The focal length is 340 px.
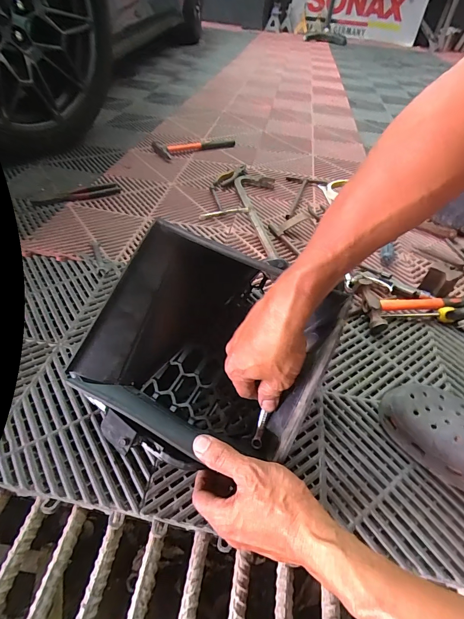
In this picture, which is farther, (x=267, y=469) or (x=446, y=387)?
(x=446, y=387)

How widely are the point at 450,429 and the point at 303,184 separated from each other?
804 millimetres

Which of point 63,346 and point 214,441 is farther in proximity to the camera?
point 63,346

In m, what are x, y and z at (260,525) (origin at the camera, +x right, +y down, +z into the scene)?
(0.024, 0.183, 0.288)

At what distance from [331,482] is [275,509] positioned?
0.498 feet

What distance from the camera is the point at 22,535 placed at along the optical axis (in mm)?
366

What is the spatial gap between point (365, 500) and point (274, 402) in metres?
0.155

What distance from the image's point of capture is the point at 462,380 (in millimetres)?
535

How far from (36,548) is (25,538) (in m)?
0.118

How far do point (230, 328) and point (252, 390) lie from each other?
0.750 feet

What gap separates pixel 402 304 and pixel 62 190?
87.3 centimetres

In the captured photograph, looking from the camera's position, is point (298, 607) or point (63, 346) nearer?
point (298, 607)

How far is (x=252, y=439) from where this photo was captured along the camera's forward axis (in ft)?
1.318

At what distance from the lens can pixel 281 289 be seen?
0.302m

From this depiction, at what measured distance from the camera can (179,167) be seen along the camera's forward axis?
1.119 metres

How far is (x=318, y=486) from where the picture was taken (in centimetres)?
40.2

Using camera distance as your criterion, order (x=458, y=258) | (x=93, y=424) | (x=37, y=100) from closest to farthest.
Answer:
(x=93, y=424), (x=458, y=258), (x=37, y=100)

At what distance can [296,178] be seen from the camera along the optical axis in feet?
3.497

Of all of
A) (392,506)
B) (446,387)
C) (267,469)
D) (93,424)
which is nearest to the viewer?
(267,469)

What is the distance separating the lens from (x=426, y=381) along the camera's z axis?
1.731ft

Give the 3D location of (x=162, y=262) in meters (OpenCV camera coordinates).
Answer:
(-0.088, -0.060, 0.432)

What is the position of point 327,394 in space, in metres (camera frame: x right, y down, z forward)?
(0.139, 0.124, 0.496)

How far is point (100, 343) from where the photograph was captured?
1.279 feet
